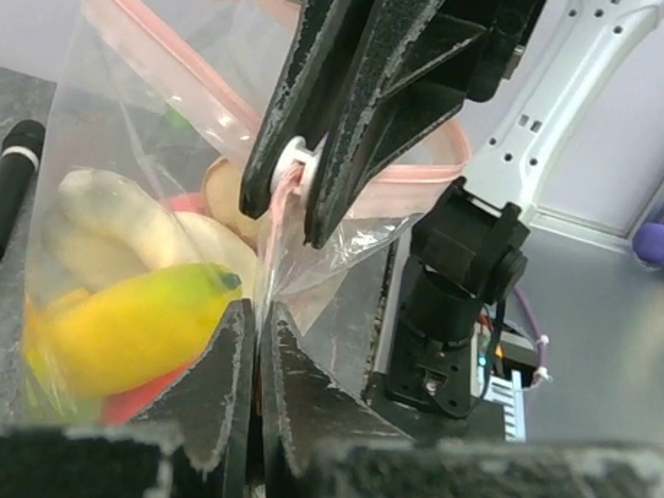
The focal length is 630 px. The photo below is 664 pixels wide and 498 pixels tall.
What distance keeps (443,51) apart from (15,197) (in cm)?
50.9

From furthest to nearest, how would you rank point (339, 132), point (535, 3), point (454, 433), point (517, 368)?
point (517, 368) → point (454, 433) → point (535, 3) → point (339, 132)

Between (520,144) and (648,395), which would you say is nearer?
(520,144)

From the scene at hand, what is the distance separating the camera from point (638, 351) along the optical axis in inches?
25.72

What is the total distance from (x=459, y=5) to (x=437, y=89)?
24 mm

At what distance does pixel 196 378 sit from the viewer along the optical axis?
95mm

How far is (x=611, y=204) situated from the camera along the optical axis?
0.81 metres

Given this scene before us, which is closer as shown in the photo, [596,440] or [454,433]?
[454,433]

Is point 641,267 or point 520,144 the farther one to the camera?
point 641,267

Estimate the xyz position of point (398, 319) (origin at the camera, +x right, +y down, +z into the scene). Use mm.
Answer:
(59, 64, 583)

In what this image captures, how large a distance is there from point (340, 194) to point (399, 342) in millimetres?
432

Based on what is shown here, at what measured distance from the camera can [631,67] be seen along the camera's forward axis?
2.373ft

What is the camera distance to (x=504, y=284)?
0.50m

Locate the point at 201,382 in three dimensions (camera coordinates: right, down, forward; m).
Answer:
(-0.020, 0.020, 0.093)

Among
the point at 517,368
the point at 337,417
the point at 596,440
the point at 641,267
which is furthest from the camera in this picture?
the point at 641,267

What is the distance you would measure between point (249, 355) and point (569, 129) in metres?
0.43

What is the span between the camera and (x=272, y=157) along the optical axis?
0.14 m

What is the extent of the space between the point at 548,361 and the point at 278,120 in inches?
20.82

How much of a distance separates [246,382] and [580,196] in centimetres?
79.3

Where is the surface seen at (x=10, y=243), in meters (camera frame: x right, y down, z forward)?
(-0.295, -0.004, 0.544)

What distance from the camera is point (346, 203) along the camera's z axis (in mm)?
152

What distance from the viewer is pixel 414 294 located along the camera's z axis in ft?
1.85

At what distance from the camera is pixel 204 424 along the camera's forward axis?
0.08 m
